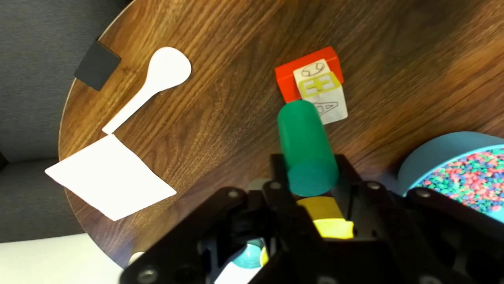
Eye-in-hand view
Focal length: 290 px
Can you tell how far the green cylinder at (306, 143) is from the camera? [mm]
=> 162 mm
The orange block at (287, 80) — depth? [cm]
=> 27.7 cm
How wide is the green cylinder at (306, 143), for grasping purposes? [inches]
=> 1.1 in
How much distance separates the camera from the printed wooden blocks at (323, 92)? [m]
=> 0.219 m
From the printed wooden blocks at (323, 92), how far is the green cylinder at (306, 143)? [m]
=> 0.073 m
